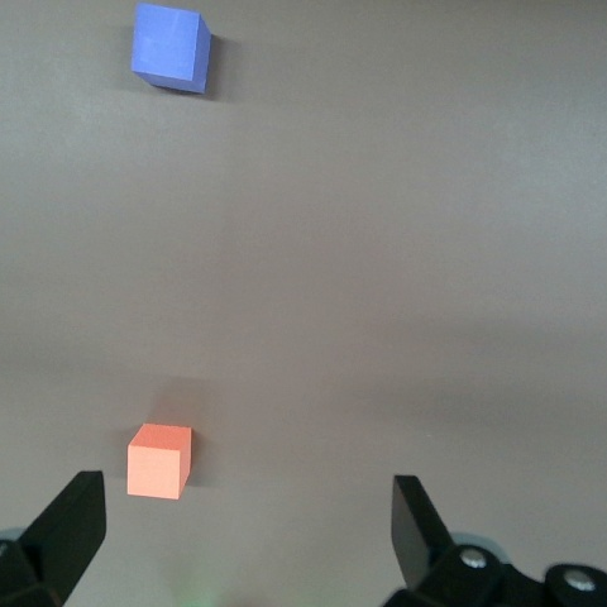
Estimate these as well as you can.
the orange block near column 159, row 449 width, estimated ... 71 mm
which farther the blue block near column 171, row 37 or the orange block near column 159, row 449 ... The orange block
